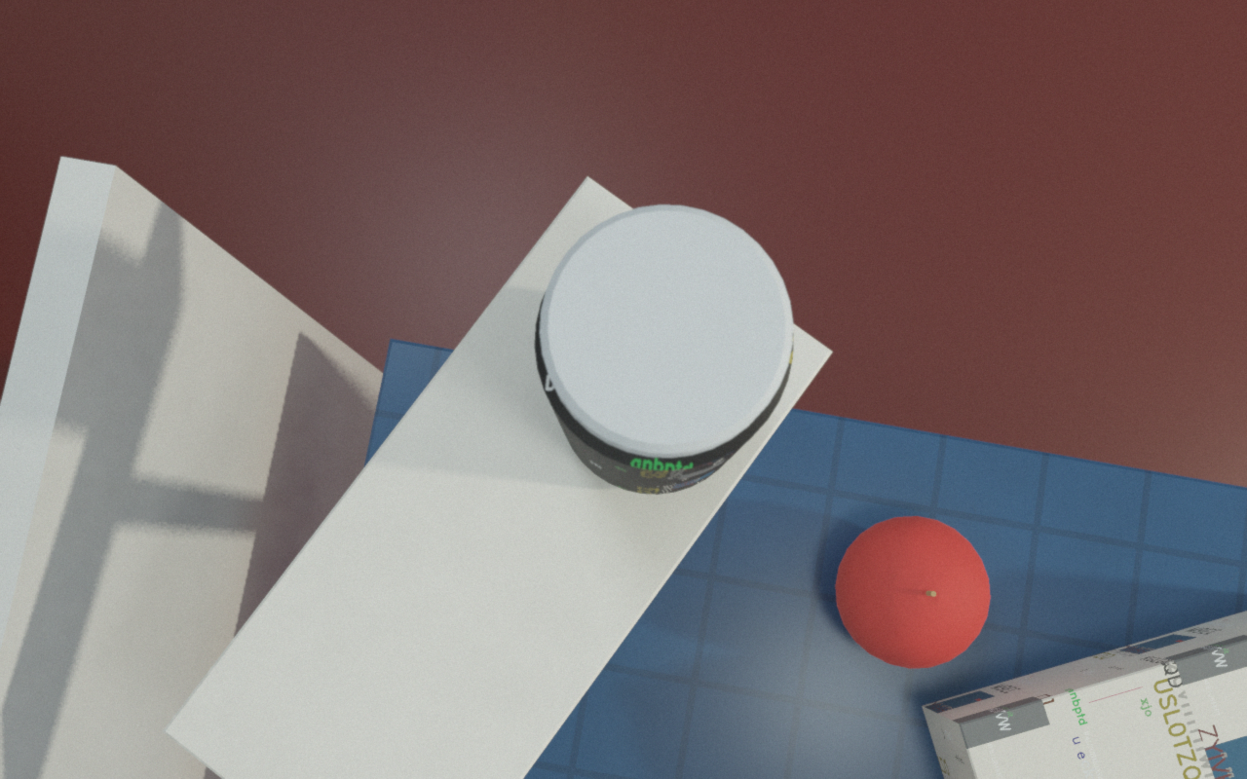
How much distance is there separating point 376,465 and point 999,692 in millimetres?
363

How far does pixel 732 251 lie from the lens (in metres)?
0.29

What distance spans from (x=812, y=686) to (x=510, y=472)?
29.9 centimetres

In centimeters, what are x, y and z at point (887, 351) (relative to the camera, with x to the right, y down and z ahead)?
(28.4, -4.1, 135.8)

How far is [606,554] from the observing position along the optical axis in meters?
0.42

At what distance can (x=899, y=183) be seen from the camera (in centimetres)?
138.3

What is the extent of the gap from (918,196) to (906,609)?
0.87m

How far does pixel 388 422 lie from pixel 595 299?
1.326 feet

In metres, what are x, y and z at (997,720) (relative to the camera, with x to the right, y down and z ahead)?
(0.173, 0.153, 0.583)

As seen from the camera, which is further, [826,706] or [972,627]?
[826,706]

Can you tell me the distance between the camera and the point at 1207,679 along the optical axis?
23.05 inches

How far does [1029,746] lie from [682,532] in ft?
0.85

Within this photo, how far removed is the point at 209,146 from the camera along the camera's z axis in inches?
54.70

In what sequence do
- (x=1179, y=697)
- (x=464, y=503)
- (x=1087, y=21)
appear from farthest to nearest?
(x=1087, y=21), (x=1179, y=697), (x=464, y=503)

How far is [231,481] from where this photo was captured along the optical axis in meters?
0.64

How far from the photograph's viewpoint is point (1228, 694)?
58.5 centimetres

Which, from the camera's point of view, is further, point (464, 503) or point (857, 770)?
point (857, 770)

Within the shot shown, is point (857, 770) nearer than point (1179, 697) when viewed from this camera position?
No

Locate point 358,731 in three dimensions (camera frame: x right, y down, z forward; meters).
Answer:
(-0.087, 0.112, 0.414)

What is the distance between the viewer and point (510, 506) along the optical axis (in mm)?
424

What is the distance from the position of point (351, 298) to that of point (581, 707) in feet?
2.64

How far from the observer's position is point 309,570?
0.42m

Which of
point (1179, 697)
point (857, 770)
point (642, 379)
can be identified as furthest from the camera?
point (857, 770)
